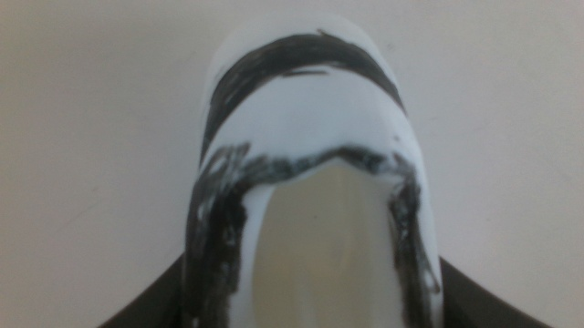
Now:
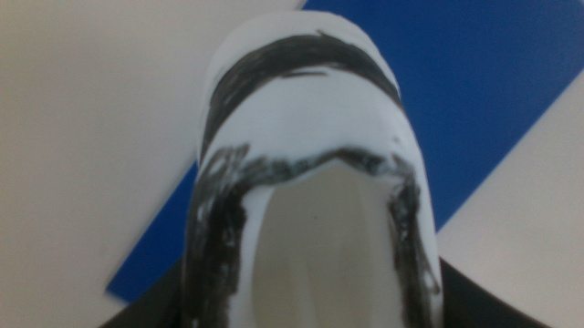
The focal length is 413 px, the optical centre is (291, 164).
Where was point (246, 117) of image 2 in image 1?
moved
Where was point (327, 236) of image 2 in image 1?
moved
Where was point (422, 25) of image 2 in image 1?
out of view
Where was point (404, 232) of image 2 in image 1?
on the gripper
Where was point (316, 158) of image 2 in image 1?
moved
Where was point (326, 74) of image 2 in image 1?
moved
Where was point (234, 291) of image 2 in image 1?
on the gripper
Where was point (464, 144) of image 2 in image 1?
out of view
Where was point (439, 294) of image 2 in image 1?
on the gripper
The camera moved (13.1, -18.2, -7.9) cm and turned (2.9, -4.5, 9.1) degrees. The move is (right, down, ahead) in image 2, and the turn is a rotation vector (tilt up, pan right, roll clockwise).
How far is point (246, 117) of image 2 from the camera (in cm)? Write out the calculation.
In image 1: it moved, so can't triangulate
Estimated depth: about 8.5 cm
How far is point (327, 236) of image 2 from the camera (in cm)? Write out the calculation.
In image 1: it moved, so can't triangulate
Estimated depth: about 9.8 cm
